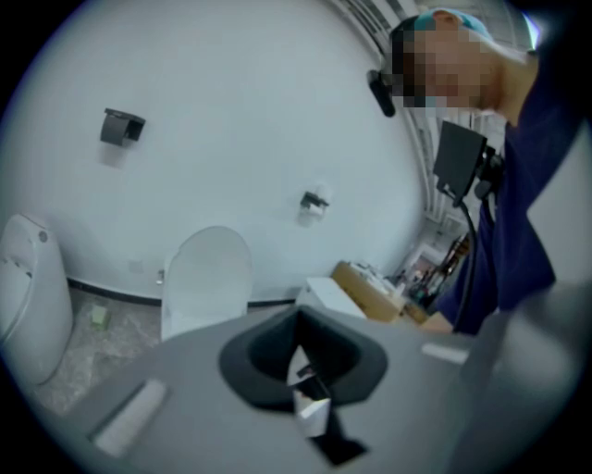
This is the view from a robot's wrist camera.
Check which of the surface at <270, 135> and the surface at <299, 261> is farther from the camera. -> The surface at <299, 261>
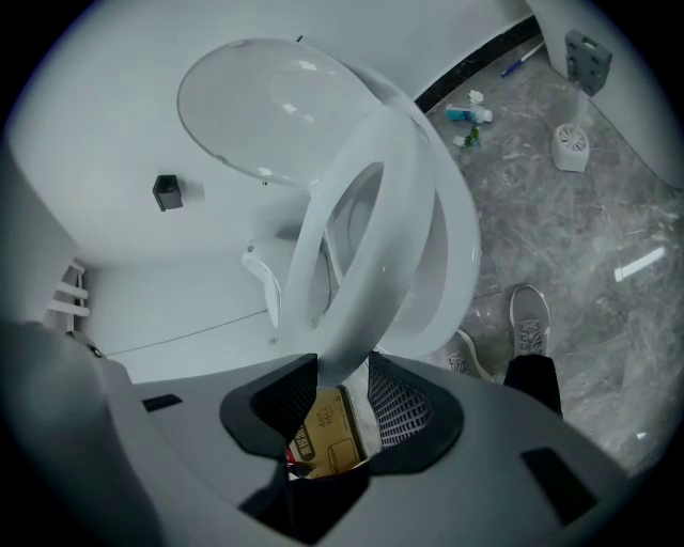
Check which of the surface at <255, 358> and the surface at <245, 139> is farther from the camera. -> The surface at <255, 358>
